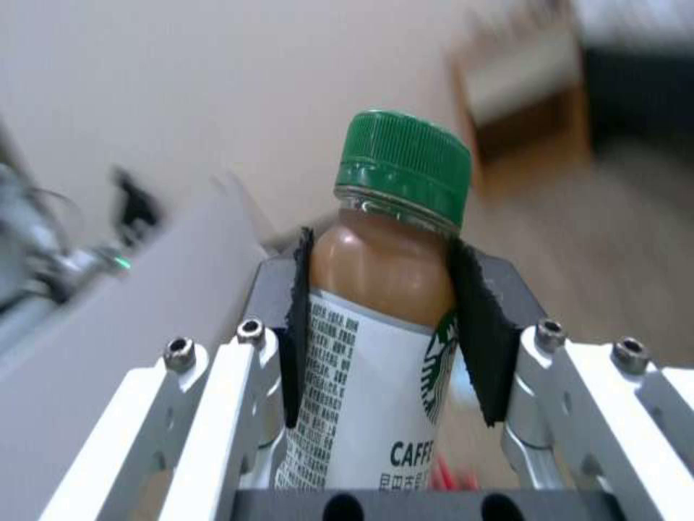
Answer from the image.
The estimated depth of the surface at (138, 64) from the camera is 1638 mm.
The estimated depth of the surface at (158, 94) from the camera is 1686 mm.
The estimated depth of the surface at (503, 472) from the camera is 590 mm.
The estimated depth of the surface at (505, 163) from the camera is 1324 mm.
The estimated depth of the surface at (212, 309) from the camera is 1485 mm.
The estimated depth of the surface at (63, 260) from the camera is 1257 mm.
